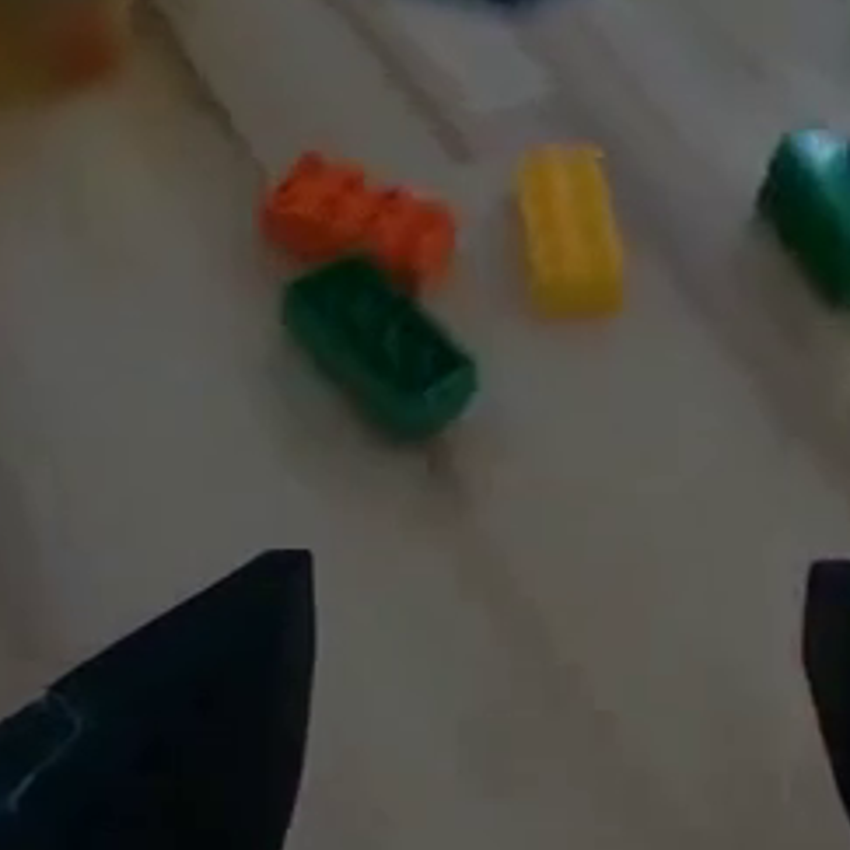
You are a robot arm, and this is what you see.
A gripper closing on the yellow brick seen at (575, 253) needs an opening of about 3.2 centimeters.
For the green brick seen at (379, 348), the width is 3.6 centimeters.
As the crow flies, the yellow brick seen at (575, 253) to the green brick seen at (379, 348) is 8.2 centimeters.
